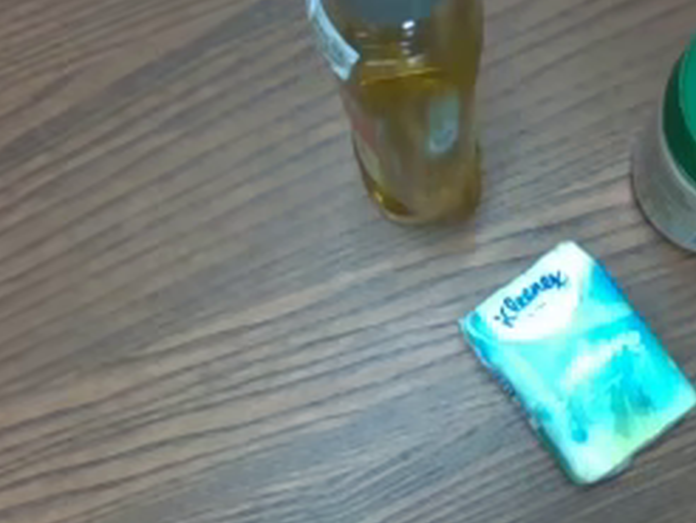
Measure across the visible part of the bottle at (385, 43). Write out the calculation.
Actual span ≈ 4.1 cm
Endpoints: (326, 59), (480, 20)
Span in the image = √((480 − 326)² + (59 − 20)²) = 159 px
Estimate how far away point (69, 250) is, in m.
0.363
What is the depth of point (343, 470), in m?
0.348
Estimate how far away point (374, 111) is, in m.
0.253
